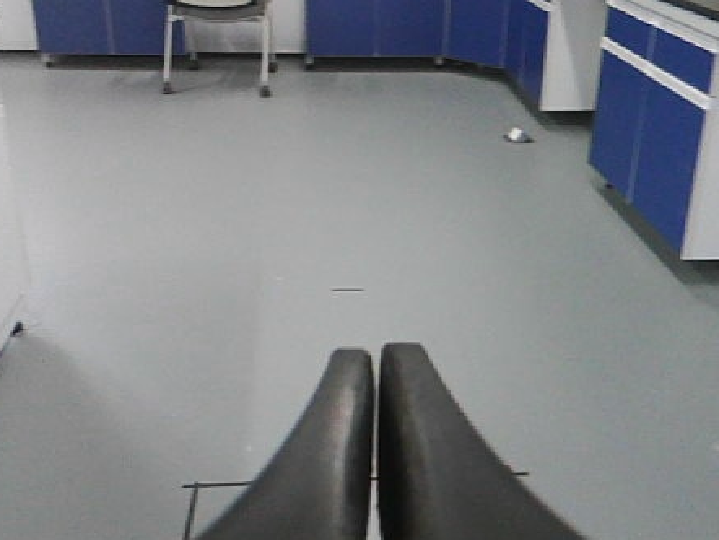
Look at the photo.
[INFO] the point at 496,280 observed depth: 2.22 m.
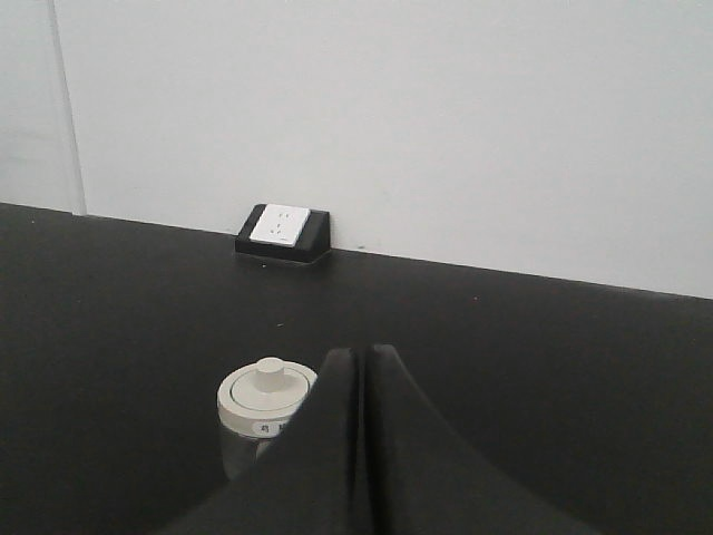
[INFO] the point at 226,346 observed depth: 0.67 m.
